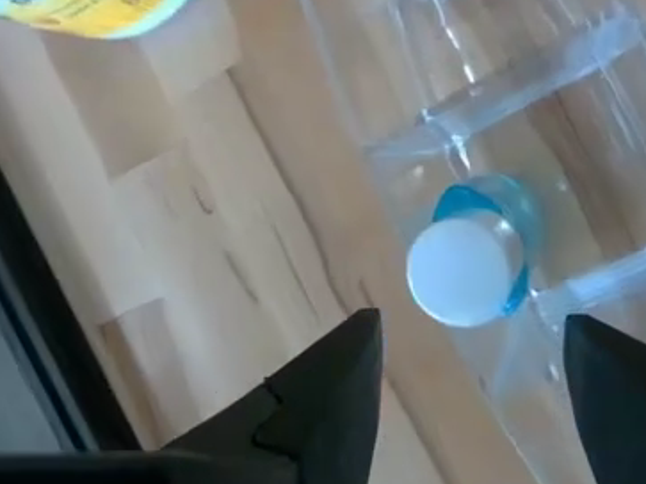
Input: Okay, the point at (545, 424) versus the point at (328, 431): which one's closer to the camera?
Output: The point at (328, 431).
Input: Has the point at (484, 465) got more than 300 mm of space between it and the camera? (yes/no)
Output: No.
Input: Give me the range from the camera to the point at (538, 287). Answer in millimetres. A rough figure will do.
Output: 198 mm.
Input: Say the depth of the point at (212, 38). Answer in millimetres. A rough figure will do.
Output: 237 mm.
Input: Find the real distance, not the image one, between the point at (484, 465) and the point at (328, 431). Answer in millimetres. A rough figure will do.
Output: 171 mm.
Input: How far away from the viewer does the point at (629, 180) sit in millimetres? A rough figure will do.
Output: 180 mm.
